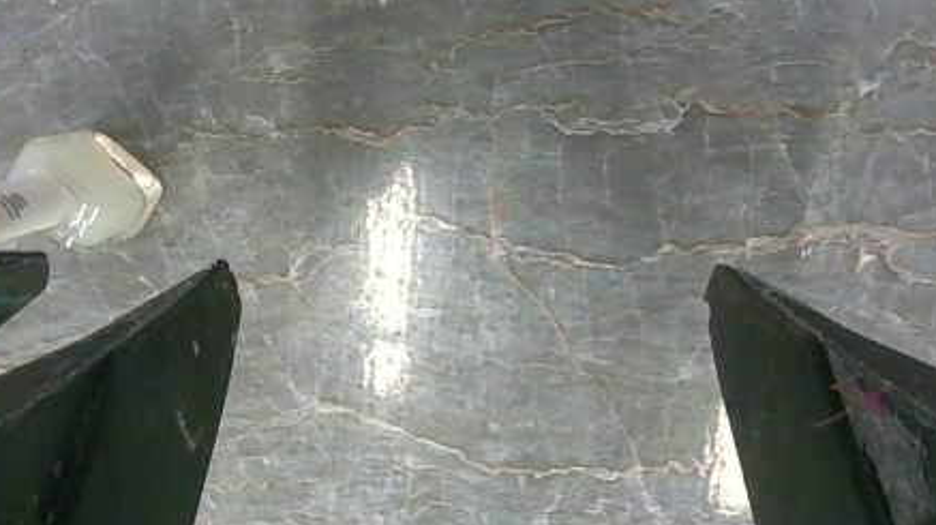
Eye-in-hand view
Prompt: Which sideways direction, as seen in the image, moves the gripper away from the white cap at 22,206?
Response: Right.

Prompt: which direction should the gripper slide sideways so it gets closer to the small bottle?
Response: Left.

